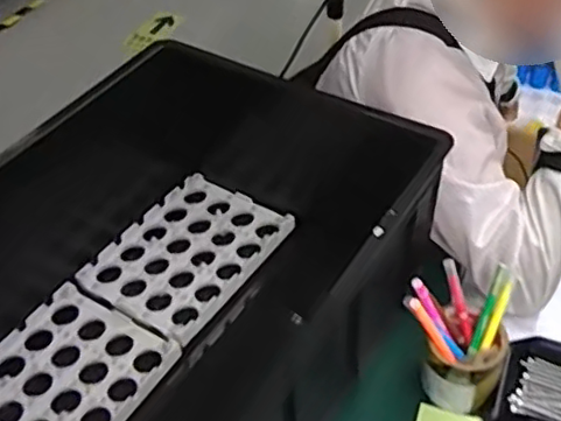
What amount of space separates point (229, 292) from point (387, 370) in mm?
226

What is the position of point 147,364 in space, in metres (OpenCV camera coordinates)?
(-0.155, 0.182, 0.817)

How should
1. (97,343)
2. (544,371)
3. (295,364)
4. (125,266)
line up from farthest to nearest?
(125,266), (97,343), (544,371), (295,364)

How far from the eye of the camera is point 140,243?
954mm

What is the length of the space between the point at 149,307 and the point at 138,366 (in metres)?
0.088

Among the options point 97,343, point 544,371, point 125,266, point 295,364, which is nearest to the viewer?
point 295,364

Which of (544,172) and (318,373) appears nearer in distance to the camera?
(318,373)

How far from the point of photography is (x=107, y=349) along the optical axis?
32.96 inches

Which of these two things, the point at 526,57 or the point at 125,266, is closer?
the point at 526,57

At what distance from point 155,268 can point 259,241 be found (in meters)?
0.142

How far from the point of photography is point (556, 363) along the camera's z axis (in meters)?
0.751

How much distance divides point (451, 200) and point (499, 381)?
0.214 m

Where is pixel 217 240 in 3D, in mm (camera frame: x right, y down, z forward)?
(-86, 43, 956)

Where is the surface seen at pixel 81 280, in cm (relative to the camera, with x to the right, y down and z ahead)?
(-25.5, 9.1, 90.5)

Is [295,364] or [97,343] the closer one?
[295,364]

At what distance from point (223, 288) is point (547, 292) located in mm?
407

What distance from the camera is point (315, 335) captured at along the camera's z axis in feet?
2.239

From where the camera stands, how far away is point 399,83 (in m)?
0.800

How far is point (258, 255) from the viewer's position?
91.1cm

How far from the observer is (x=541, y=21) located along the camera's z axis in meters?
0.761

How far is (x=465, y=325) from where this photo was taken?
749mm

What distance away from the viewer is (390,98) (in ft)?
2.635

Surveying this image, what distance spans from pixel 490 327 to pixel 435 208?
0.528 ft
